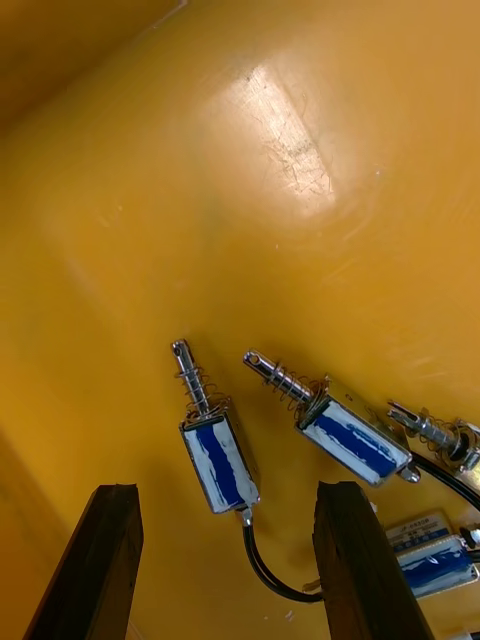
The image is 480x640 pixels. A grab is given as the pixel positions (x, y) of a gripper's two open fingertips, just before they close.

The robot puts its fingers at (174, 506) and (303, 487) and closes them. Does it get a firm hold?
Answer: Yes

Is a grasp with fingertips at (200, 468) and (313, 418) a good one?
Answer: No

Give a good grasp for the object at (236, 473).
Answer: [[181, 499], [292, 456]]

